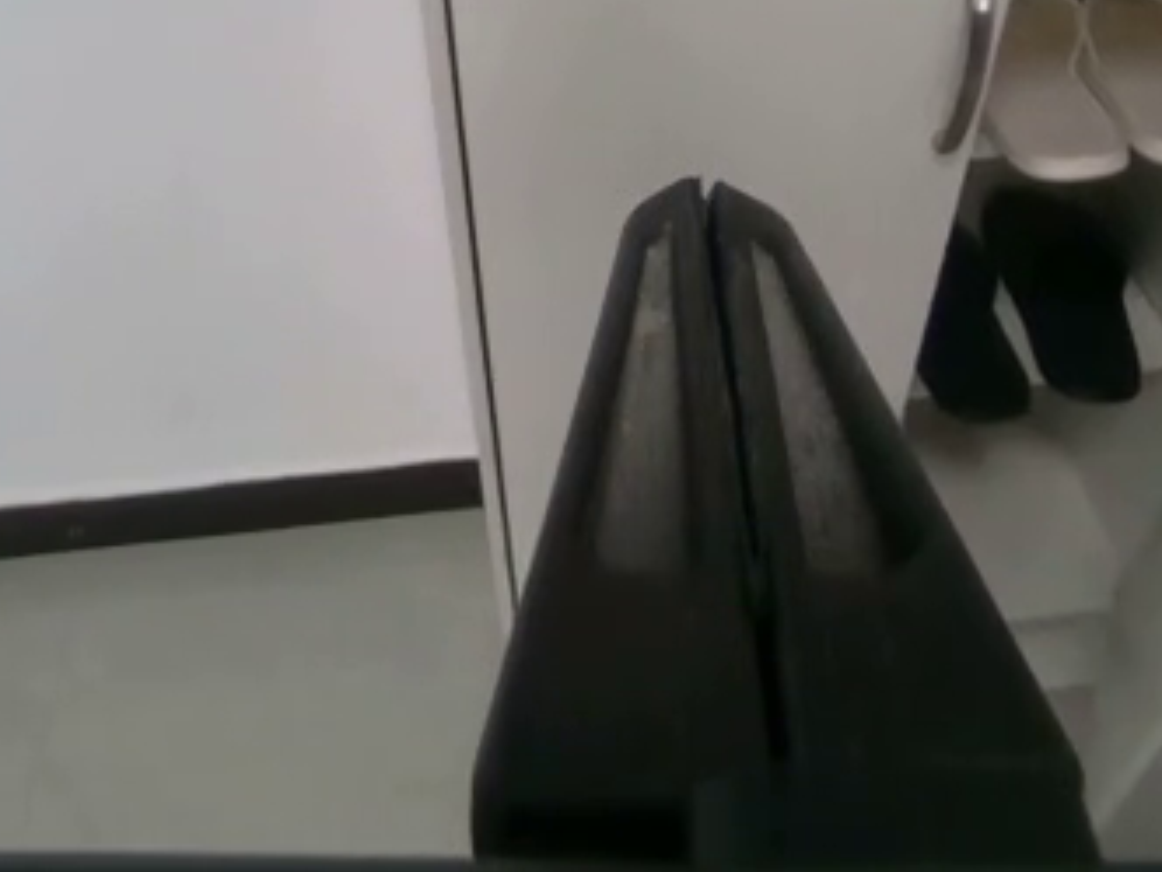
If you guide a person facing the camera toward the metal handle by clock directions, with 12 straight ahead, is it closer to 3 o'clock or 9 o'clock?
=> 9 o'clock
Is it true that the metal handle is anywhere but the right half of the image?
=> no
